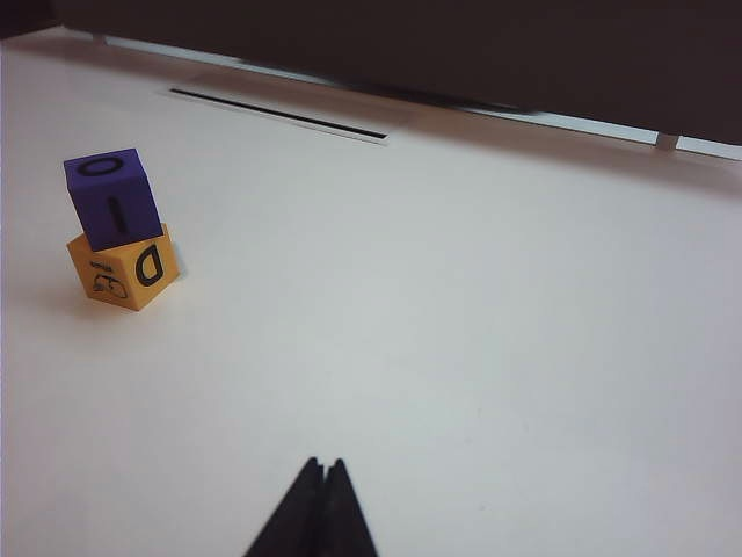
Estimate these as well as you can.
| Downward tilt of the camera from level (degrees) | 38 |
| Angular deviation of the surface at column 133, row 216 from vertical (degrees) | 2 |
